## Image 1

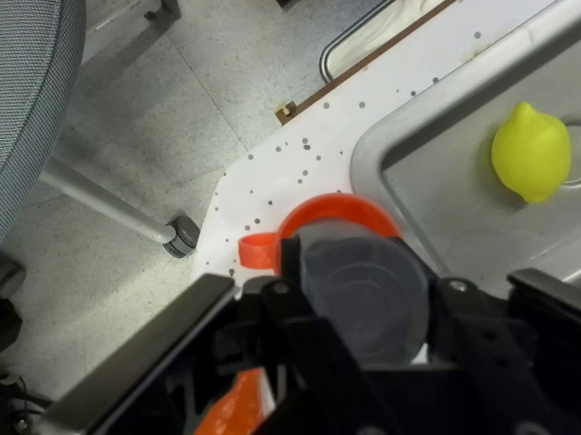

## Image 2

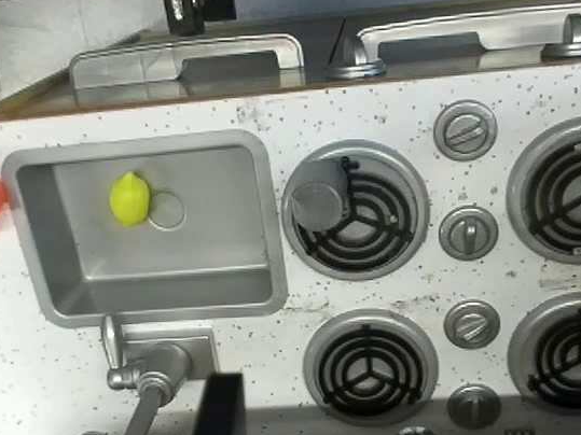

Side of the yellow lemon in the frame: left.
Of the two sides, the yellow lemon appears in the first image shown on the right.
